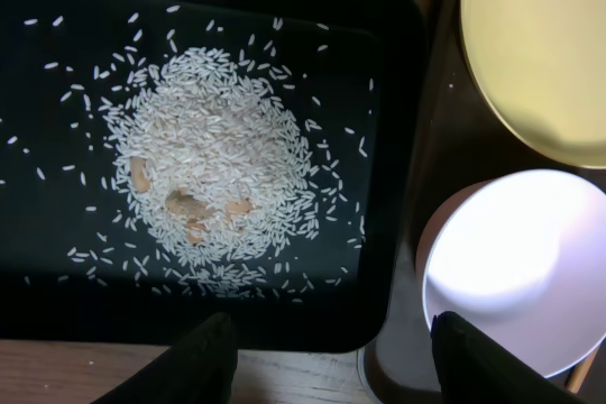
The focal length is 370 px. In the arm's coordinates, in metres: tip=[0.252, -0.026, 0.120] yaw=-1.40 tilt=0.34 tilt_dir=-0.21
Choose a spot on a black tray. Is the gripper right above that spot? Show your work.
Black tray: pixel (30, 220)
Where the gripper would land: (302, 228)
Offset right in the image ≈ -0.153 m
Offset up in the image ≈ 0.007 m
Image right, in the arm's axes = (cos(yaw), sin(yaw)) = (cos(-1.40), sin(-1.40)) = (0.170, -0.985)
Image up, in the arm's axes = (-sin(yaw), cos(yaw)) = (0.985, 0.170)
Move = offset right · image right + offset up · image up = -0.153 · (0.170, -0.985) + 0.007 · (0.985, 0.170) = (-0.019, 0.152) m
Target = tip + move = (0.252, -0.026) + (-0.019, 0.152) = (0.233, 0.126) m
Distance to move = √((-0.019)² + 0.152²) = 0.153 m
Lined up (within 0.02 m)? 0.153 ≥ 0.02, so no
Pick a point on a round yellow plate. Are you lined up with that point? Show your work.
Round yellow plate: pixel (579, 61)
Where the gripper would land: (302, 228)
Offset right in the image ≈ 0.169 m
Offset up in the image ≈ 0.103 m
Image right, in the arm's axes = (cos(yaw), sin(yaw)) = (cos(-1.40), sin(-1.40)) = (0.170, -0.985)
Image up, in the arm's axes = (-sin(yaw), cos(yaw)) = (0.985, 0.170)
Move = offset right · image right + offset up · image up = 0.169 · (0.170, -0.985) + 0.103 · (0.985, 0.170) = (0.130, -0.149) m
Target = tip + move = (0.252, -0.026) + (0.130, -0.149) = (0.382, -0.175) m
Distance to move = √(0.130² + (-0.149)²) = 0.198 m
Lined up (within 0.02 m)? 0.198 ≥ 0.02, so no
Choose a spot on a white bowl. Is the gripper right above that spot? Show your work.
White bowl: pixel (524, 254)
Where the gripper would land: (302, 228)
Offset right in the image ≈ 0.144 m
Offset up in the image ≈ -0.019 m
Image right, in the arm's axes = (cos(yaw), sin(yaw)) = (cos(-1.40), sin(-1.40)) = (0.170, -0.985)
Image up, in the arm's axes = (-sin(yaw), cos(yaw)) = (0.985, 0.170)
Move = offset right · image right + offset up · image up = 0.144 · (0.170, -0.985) + (-0.019) · (0.985, 0.170) = (0.006, -0.145) m
Target = tip + move = (0.252, -0.026) + (0.006, -0.145) = (0.258, -0.171) m
Distance to move = √(0.006² + (-0.145)²) = 0.145 m
Lined up (within 0.02 m)? 0.145 ≥ 0.02, so no
